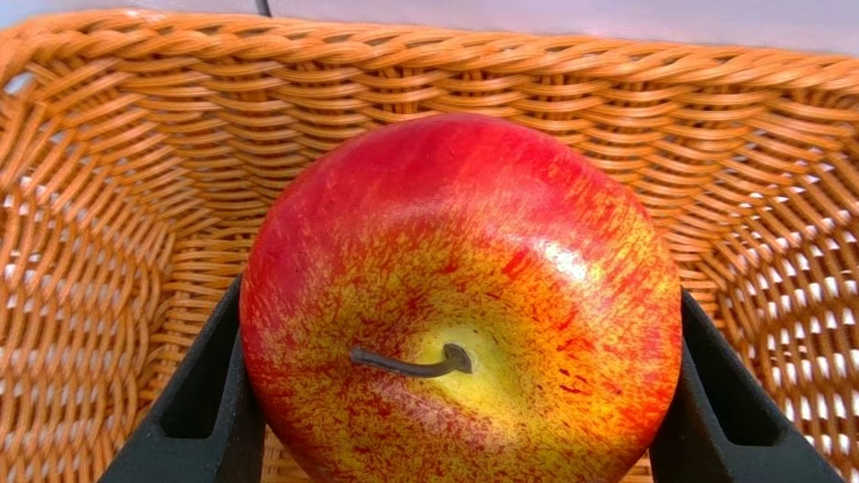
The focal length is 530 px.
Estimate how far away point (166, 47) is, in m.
0.15
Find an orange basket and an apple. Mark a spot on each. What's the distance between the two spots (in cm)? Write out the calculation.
Orange basket: pixel (130, 124), depth ~ 17.6 cm
Apple: pixel (459, 301), depth ~ 7.4 cm
Offset across the image ~ 11.4 cm
Depth offset = 17.6 - 7.4 = 10.2 cm
Distance = sqrt(offset across the image**2 + depth offset**2) = sqrt(11.4**2 + 10.2**2) = 15.3 cm
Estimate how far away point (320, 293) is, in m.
0.07
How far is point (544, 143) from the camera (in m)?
0.08
